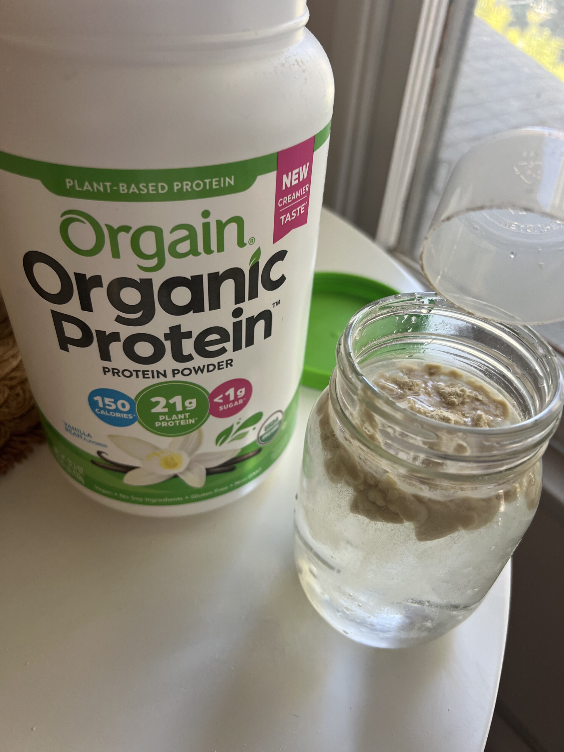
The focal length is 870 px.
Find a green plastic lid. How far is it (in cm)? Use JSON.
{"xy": [333, 318], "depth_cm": 46.5}
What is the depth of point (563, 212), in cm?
24.8
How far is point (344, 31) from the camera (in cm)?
52.2
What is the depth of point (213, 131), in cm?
23.7
